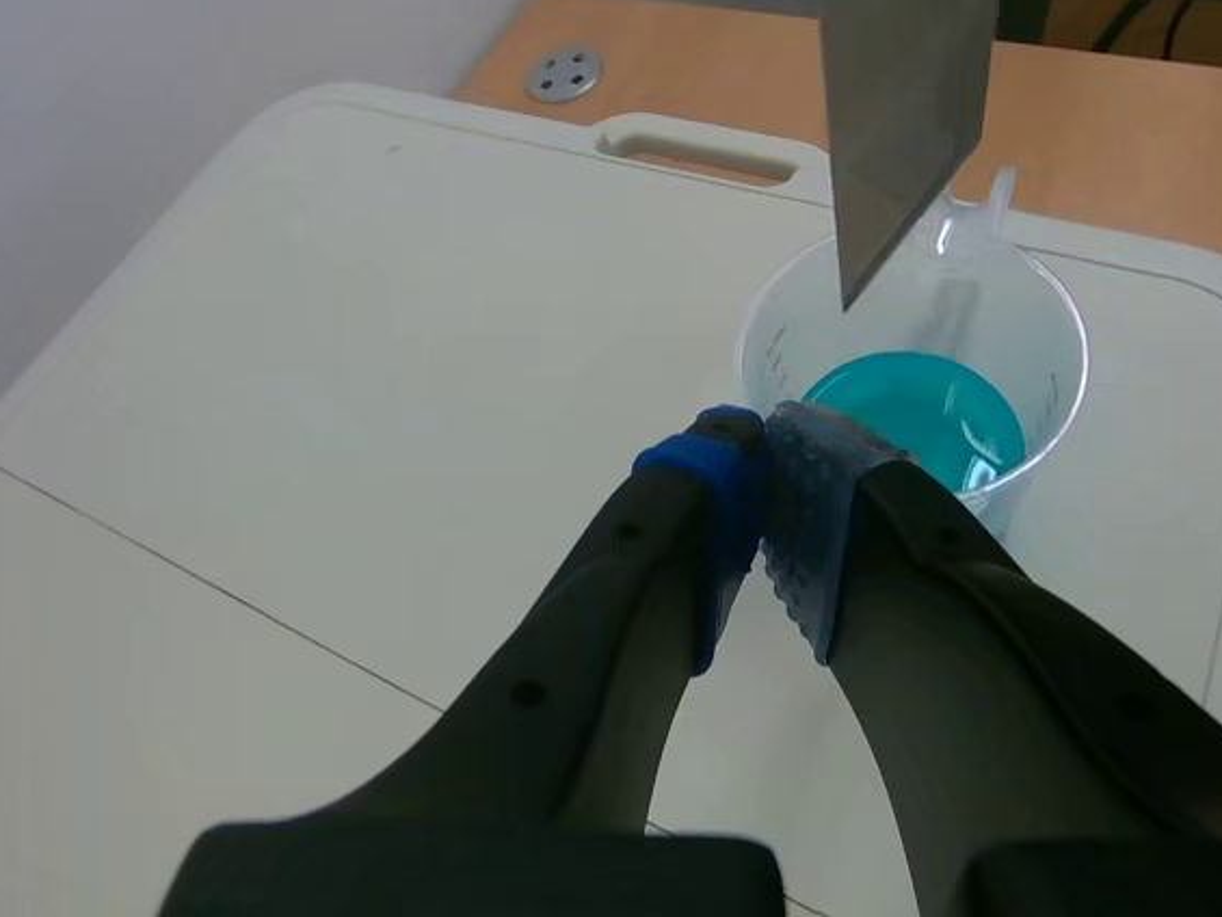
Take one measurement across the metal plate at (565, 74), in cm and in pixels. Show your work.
Real size: about 7.9 cm
Edge pixels: (528, 92), (599, 56)
Size in the image = sqrt((599 - 528)^2 + (92 - 56)^2) = 80 px
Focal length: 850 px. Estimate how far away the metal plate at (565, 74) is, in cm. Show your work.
Distance = focal length * real size / size in the image = 850 * 7.9 / 80 = 83.9 cm
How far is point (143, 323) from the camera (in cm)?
42.2
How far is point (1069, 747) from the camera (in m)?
0.063
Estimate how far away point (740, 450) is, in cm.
11.4
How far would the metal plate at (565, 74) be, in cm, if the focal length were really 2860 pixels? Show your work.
Distance = focal length * real size / size in the image = 2860 * 7.9 / 80 = 282.4 cm
